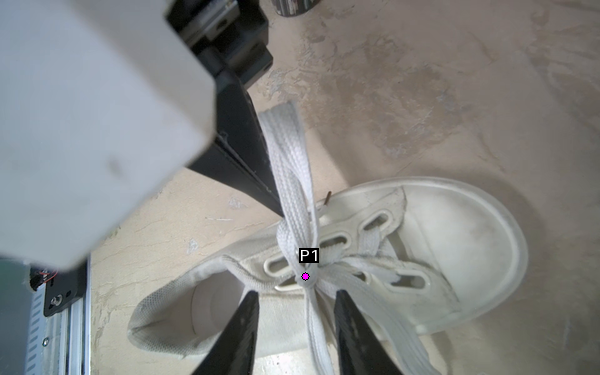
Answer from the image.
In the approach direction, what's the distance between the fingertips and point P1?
17 mm
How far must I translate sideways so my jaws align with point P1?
5 mm to the right
